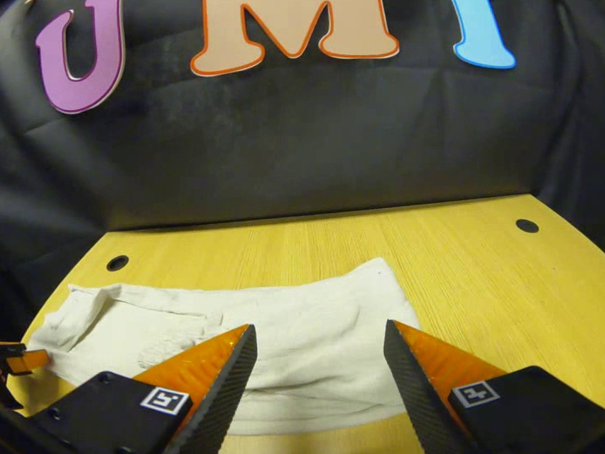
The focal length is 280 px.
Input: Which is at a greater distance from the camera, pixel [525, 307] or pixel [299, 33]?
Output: Pixel [299, 33].
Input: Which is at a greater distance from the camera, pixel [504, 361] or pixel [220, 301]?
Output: Pixel [220, 301].
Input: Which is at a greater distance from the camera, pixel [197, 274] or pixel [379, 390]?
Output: Pixel [197, 274].
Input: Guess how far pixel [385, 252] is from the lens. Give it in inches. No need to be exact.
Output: About 16 in.
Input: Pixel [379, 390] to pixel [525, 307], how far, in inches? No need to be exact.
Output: Roughly 10 in in a straight line.
